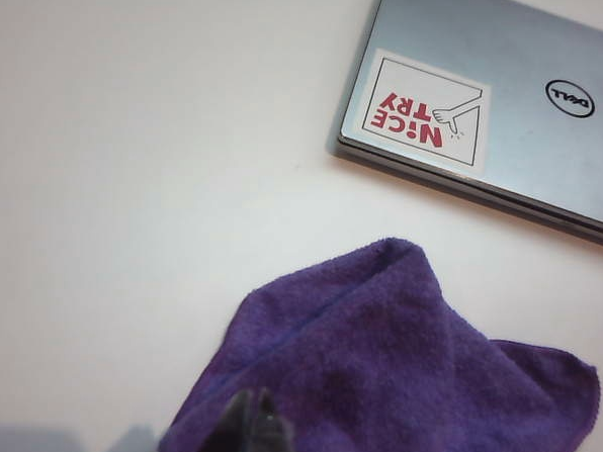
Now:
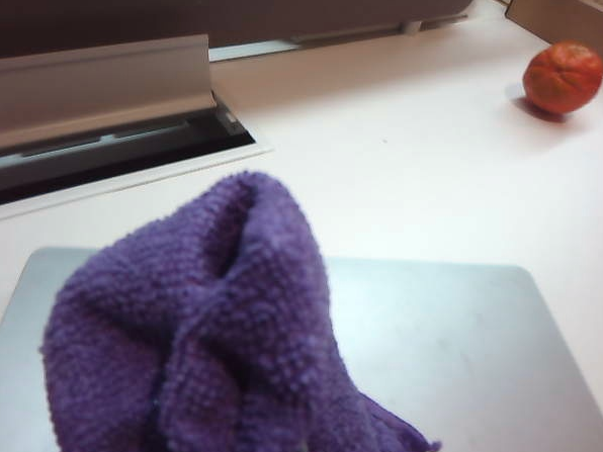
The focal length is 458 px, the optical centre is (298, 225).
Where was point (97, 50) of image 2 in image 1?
out of view
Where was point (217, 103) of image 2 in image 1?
out of view
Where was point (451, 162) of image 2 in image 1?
out of view
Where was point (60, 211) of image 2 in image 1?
out of view
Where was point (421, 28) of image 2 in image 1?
out of view
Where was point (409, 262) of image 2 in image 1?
out of view
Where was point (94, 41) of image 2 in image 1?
out of view
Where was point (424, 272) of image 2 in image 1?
out of view
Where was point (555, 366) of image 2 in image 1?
out of view
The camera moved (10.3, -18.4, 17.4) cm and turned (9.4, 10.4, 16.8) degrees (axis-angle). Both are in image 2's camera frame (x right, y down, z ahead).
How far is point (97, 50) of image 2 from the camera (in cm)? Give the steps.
Same point in image 1: out of view, so can't triangulate
Depth by eye ~ 38.1 cm
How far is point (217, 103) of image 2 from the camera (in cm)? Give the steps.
Same point in image 1: out of view, so can't triangulate
Depth by eye ~ 44.9 cm
